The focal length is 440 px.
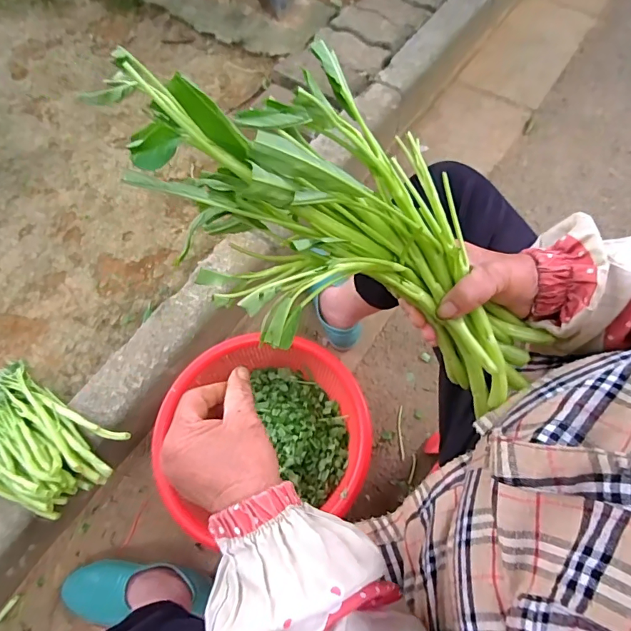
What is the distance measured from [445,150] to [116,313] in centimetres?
93.3

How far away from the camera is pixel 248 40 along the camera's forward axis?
1.301m

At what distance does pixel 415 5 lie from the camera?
1307 millimetres

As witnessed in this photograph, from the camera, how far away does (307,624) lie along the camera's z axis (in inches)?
9.62

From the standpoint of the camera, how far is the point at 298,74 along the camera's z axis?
3.760ft

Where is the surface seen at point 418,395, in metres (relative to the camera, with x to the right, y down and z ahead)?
(0.201, 0.157, 0.859)

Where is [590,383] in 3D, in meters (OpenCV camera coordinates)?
(0.175, 0.043, 0.280)

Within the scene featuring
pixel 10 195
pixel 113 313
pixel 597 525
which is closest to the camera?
pixel 597 525

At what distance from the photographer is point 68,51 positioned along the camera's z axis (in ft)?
4.621

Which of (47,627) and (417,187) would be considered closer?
(417,187)

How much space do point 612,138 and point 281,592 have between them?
137.4cm

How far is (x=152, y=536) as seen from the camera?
753 mm

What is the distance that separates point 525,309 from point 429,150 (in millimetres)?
962

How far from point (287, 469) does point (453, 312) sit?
1.641ft

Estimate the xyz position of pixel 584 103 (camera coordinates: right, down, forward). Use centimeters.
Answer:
(74.8, -59.1, 122.5)

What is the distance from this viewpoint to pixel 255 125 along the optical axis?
279mm

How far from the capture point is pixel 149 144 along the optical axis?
25.4 cm

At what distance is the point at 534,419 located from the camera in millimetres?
284

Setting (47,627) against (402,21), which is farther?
(402,21)

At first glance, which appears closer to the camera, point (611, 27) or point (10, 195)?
point (10, 195)

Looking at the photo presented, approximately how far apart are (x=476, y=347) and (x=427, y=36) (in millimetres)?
1129

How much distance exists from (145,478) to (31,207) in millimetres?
679

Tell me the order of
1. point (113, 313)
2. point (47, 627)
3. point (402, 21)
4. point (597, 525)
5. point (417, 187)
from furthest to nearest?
point (402, 21) → point (113, 313) → point (47, 627) → point (417, 187) → point (597, 525)
